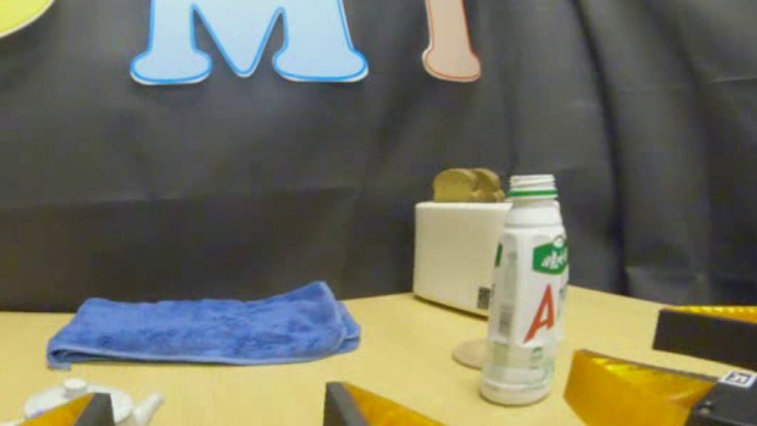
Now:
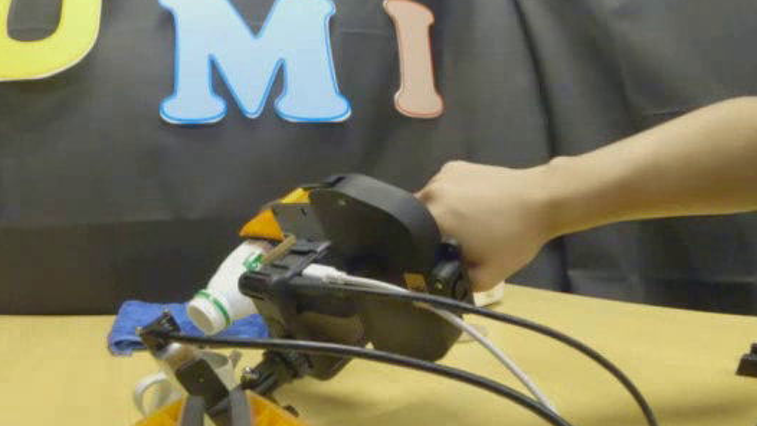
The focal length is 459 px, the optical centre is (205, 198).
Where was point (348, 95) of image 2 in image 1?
[364, 50]
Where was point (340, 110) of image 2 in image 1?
[354, 67]
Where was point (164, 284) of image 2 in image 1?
[137, 279]
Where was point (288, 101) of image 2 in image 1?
[289, 56]
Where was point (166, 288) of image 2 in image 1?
[147, 284]
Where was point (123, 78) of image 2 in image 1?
[91, 37]
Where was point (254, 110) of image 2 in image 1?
[246, 67]
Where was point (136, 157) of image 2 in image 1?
[104, 127]
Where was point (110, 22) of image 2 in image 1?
out of view
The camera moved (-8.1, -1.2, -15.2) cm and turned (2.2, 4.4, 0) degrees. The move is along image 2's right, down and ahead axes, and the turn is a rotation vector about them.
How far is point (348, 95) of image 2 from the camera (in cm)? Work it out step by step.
In image 1: (364, 50)
Lens distortion: too large to triangulate
Estimated depth ≈ 88.8 cm
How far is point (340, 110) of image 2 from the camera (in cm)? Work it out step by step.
In image 1: (354, 67)
Lens distortion: too large to triangulate
Estimated depth ≈ 87.6 cm
